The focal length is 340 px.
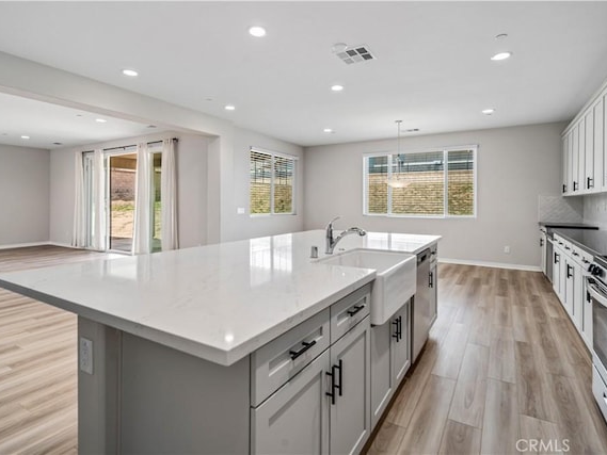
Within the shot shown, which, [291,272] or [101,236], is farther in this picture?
[101,236]

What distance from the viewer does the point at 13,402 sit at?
6.92ft

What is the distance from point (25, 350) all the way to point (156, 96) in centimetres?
346

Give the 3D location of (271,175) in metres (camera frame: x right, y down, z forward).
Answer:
(-0.73, -1.20, 7.77)

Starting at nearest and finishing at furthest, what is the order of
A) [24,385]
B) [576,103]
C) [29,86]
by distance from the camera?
[24,385] → [29,86] → [576,103]

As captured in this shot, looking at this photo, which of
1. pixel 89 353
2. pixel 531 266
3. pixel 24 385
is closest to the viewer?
pixel 89 353

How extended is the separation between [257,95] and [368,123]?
2.34 metres

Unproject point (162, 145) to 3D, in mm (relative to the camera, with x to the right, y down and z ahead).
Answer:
(-2913, -1702, 7065)

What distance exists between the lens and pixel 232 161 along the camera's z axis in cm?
630

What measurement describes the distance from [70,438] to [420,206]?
6.88m

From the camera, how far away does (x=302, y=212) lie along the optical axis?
8823 millimetres

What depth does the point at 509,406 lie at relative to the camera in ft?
6.74

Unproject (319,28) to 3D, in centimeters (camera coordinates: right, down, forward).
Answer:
(14, -170, 287)

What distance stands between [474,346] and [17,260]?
856 centimetres

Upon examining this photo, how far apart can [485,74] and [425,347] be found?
3.09m

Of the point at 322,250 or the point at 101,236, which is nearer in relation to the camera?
the point at 322,250

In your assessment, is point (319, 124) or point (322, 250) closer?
point (322, 250)

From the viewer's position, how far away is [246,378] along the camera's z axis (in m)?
0.94

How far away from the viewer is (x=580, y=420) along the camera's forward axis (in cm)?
191

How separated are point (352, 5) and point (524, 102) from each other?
11.9 ft

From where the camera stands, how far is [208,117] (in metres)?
5.77

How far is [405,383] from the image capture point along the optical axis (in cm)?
233

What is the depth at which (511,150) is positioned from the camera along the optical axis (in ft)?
20.6
